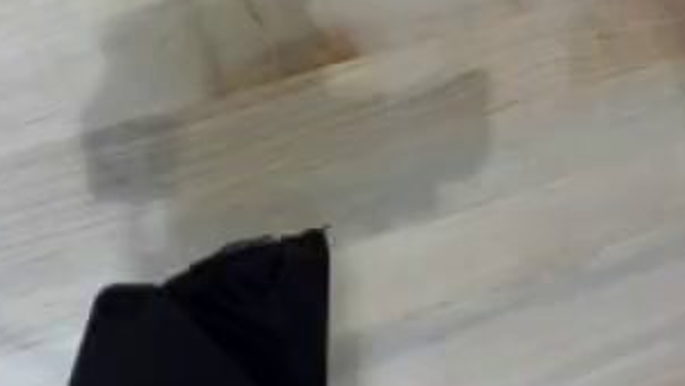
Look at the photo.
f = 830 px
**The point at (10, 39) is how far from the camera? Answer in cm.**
Around 36.2 centimetres.

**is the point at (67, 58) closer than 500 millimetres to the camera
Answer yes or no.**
Yes.

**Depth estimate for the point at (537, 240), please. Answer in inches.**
Around 17.7 inches.

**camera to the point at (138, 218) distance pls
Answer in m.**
Around 0.393 metres.

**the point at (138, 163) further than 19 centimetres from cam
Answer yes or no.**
Yes.

